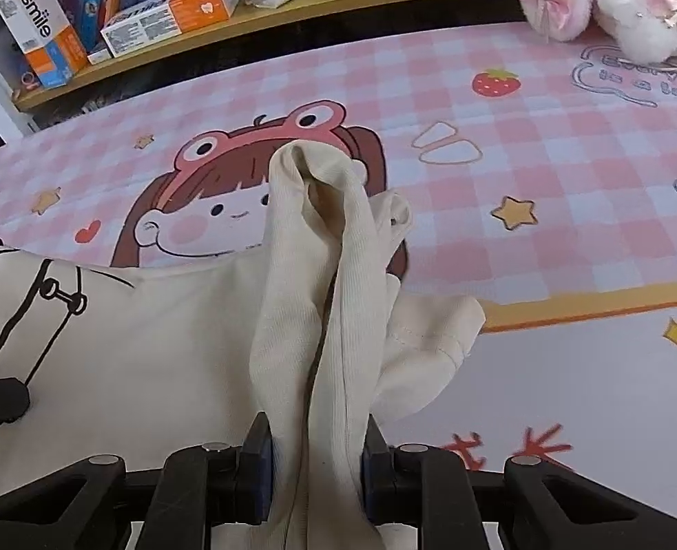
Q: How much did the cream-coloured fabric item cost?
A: Can't tell from the photo.
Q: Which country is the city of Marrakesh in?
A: Marrakesh is in Morocco.
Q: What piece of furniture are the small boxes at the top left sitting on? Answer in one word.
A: Shelf
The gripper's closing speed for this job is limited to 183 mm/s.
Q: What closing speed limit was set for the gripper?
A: 183 mm/s
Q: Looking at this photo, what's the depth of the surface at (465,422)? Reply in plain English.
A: From the viewpoint of this photo, the surface at (465,422) is 207 mm away.
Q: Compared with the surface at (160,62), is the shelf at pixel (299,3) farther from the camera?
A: No.
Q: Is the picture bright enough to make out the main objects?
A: Yes, the scene is lit well enough to see the main objects clearly.
